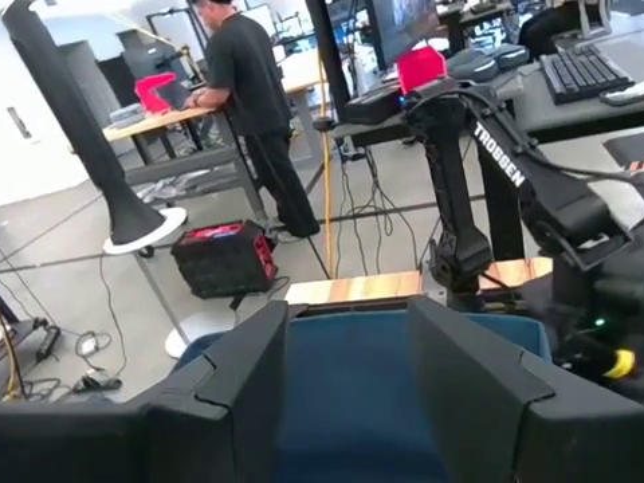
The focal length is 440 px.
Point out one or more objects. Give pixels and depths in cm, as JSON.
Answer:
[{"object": "desk", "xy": [167, 121], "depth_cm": 265.2}]

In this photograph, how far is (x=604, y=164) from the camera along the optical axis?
2.619 metres

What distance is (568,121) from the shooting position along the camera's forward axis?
0.950 meters

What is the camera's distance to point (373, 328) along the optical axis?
0.481 m

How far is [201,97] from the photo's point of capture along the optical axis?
2.473 meters

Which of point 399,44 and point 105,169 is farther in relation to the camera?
point 105,169

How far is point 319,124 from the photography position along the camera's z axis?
47.88 inches

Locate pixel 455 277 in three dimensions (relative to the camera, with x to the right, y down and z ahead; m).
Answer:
(0.221, 0.059, 0.724)

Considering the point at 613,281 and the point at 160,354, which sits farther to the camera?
the point at 160,354

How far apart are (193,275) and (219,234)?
337 mm

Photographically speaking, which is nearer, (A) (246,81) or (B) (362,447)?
(B) (362,447)

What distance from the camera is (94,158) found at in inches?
71.09

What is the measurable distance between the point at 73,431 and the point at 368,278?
0.960m

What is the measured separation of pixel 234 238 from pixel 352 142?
4.339 feet

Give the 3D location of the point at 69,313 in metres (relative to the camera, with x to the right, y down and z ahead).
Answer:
(-1.755, 0.498, 2.947)

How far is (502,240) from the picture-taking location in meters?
1.060

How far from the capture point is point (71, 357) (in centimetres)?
246.2

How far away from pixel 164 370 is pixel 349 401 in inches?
73.94
